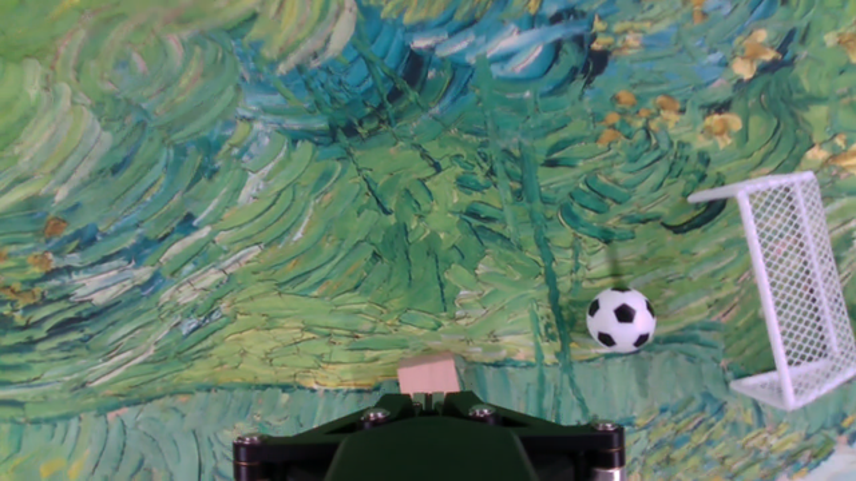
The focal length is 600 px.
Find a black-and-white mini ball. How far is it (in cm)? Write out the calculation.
Location: (619, 315)
Edge pixels: (621, 289), (621, 352)
Size in the image = 352 - 289 = 63 px
Physical size ≈ 3.3 cm
Distance = focal length · physical size / size in the image = 600 · 3.3 / 63 = 31.4 cm
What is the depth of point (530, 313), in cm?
34.9
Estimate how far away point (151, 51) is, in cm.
34.8
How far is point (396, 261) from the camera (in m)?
0.348
